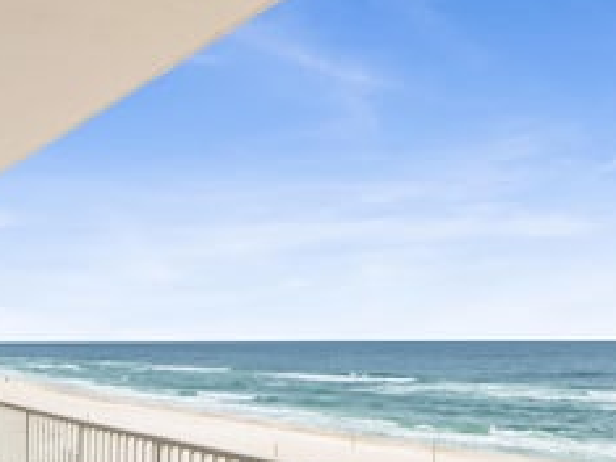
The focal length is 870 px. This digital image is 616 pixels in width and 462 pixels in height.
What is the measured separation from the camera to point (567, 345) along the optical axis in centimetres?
4732

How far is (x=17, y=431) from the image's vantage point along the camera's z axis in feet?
18.4

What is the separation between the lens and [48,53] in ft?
13.8

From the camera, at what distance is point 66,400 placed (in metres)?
27.3

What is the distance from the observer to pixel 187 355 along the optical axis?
1967 inches

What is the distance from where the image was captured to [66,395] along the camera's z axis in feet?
97.3

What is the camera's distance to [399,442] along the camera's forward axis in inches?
826

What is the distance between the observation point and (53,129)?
565 cm

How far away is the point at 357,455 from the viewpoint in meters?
18.1
